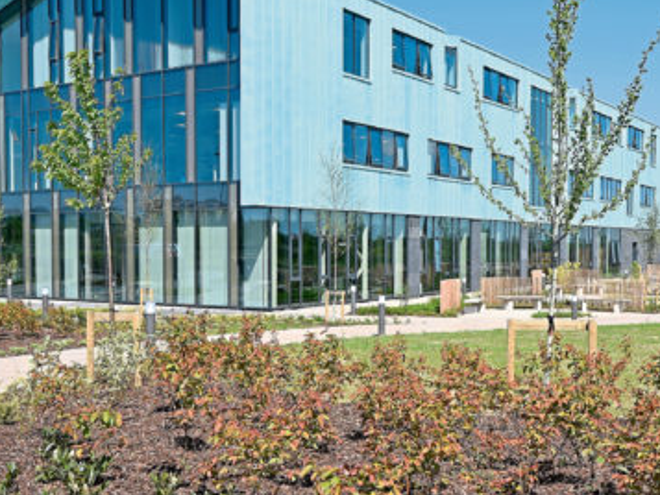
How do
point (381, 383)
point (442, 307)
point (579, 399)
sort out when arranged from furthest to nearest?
point (442, 307), point (381, 383), point (579, 399)

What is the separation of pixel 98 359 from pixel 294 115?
56.0ft

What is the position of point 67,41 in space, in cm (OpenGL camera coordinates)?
(-1049, 826, -3234)

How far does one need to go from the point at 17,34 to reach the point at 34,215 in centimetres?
800

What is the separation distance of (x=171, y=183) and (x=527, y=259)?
22429mm

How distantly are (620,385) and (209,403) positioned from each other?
7.10m

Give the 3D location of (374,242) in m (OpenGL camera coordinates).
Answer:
(1.80, 0.18, -31.08)

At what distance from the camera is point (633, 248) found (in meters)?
57.1

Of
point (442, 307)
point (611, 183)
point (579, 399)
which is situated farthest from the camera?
point (611, 183)

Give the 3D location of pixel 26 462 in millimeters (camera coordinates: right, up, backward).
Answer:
(-2955, -2111, -7736)

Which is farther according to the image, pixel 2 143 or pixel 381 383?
pixel 2 143

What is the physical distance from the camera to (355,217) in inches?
1170

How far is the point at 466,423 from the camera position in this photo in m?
6.43

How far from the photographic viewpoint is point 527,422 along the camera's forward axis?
6687 millimetres

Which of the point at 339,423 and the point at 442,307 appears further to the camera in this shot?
the point at 442,307

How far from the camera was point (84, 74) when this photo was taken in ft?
49.1

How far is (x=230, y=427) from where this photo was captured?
19.5 ft

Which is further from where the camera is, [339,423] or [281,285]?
[281,285]

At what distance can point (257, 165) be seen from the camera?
1023 inches

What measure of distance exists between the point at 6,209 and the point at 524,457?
32.4 meters

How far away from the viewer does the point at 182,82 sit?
27.9 meters

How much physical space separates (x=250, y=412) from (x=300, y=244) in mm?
21072

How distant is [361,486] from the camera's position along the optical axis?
5294 millimetres
